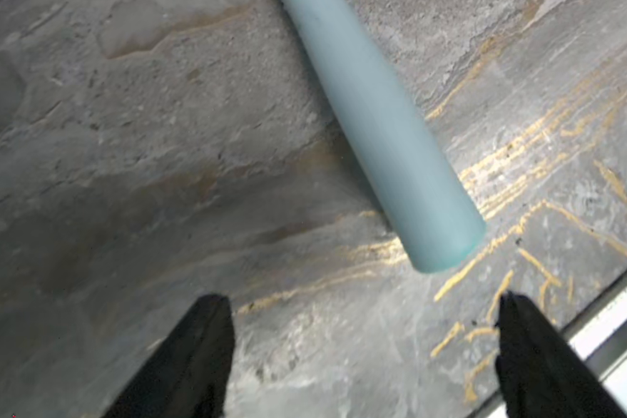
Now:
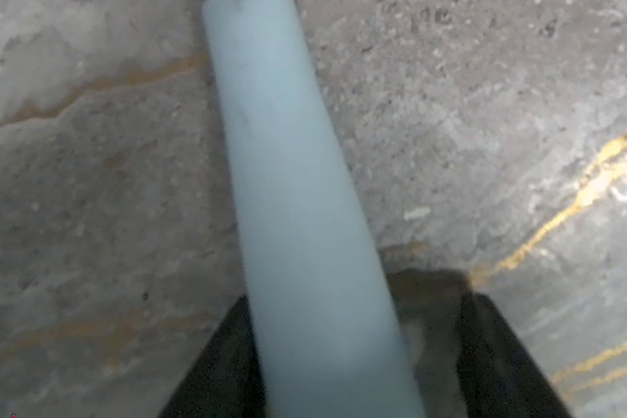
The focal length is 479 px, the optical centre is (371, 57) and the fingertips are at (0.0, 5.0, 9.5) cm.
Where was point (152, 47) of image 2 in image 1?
[213, 2]
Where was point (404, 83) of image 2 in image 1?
[368, 16]
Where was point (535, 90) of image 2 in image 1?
[441, 16]
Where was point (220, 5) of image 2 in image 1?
out of view
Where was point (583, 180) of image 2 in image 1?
[470, 64]
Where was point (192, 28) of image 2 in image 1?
out of view
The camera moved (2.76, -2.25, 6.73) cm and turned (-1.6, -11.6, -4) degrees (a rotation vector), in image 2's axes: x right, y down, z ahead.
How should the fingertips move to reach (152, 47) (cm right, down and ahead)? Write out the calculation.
In image 1: (213, 2)
Lens distortion: small
Without the rotation = (213, 2) rotated by (1.6, 11.6, 4) degrees = (319, -16)
Parallax in x = 319 − 152 = 167 px
Pixels from centre = 319 − 371 = -52 px
Depth = (focal length × move right − pixels from centre × move ahead) / parallax = (479 × 2.76 − (-52) × 6.73) / 167 = (1322.04 − (-349.96)) / 167 = 1672 / 167 = 10.0 cm
Right of the camera = (x − centre x) × depth / focal length = (152 − 371) × 10.0 / 479 = -4.6 cm
Down from the camera = (y − centre y) × depth / focal length = (47 − 57) × 10.0 / 479 = -0.2 cm
From the fingertips = (right, down, depth) − fingertips = (-4.6, -0.2, 10.0) − (0.0, 5.0, 9.5) = (-4.6, -5.2, 0.5) cm
If I closed now, would that point be between the fingertips? no
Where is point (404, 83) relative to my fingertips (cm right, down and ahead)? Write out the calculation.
In image 1: (368, 16)
Lens distortion: small, but non-square pixels can throw off triangulation
Depth by eye ≈ 10.0 cm
Right of the camera = (x − centre x) × depth / focal length = (404 − 371) × 10.0 / 479 = 0.7 cm
Down from the camera = (y − centre y) × depth / focal length = (83 − 57) × 10.0 / 479 = 0.5 cm
From the fingertips = (right, down, depth) − fingertips = (0.7, 0.5, 10.0) − (0.0, 5.0, 9.5) = (0.7, -4.5, 0.5) cm
If I closed now, would that point be between the fingertips? no
